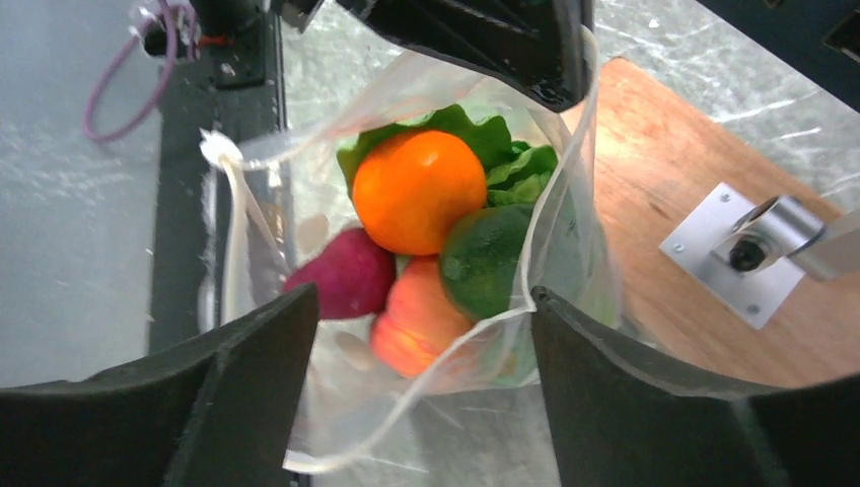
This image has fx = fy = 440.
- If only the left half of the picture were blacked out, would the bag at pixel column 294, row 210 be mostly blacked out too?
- yes
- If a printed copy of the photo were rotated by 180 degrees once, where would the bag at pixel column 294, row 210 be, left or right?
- right
